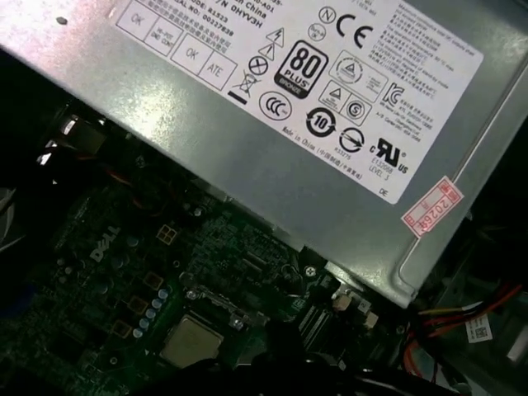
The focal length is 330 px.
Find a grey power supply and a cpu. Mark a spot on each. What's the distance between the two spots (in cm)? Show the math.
Grey power supply: at (272, 99), depth ≈ 7.5 cm
Cpu: at (191, 340), depth ≈ 20.9 cm
Gap in the image plane ≈ 12.3 cm
Depth gap = 20.9 − 7.5 = 13.4 cm
Straight-line distance = √(gap in the image plane² + depth gap²) = √(12.3² + 13.4²) = 18.2 cm
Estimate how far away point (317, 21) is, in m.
0.07
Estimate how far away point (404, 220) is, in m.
0.08
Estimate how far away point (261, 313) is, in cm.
21.7
